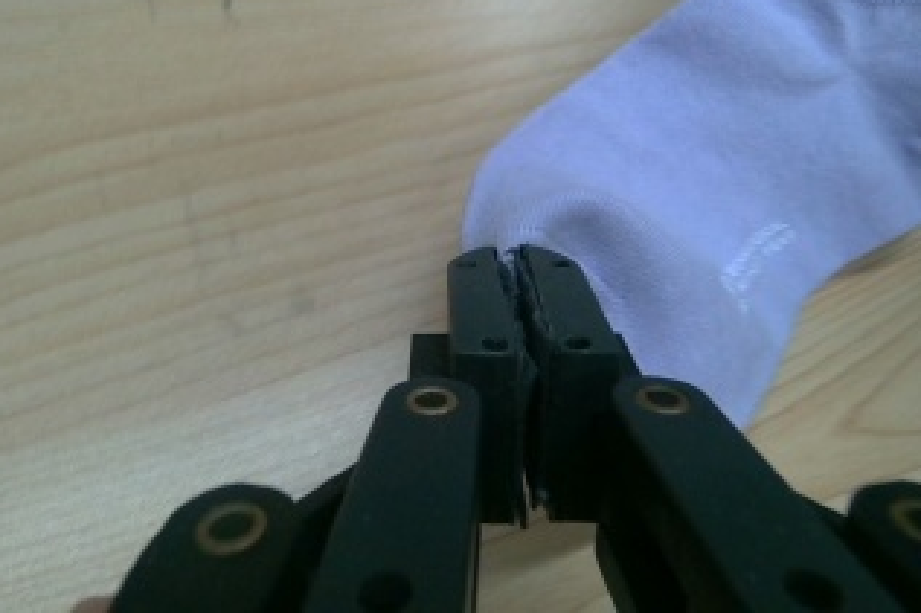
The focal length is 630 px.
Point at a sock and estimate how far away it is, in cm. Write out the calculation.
Position in the image: (768, 137)
Edges: (661, 22), (884, 243)
Size in pixels = sqrt((884 - 661)^2 + (243 - 22)^2) = 314 px
Physical size: about 8.5 cm
Distance from the camera = focal length * physical size / size in pixels = 630 * 8.5 / 314 = 17.1 cm
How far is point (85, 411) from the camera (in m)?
0.130
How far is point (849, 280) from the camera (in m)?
0.171
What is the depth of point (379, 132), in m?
0.173
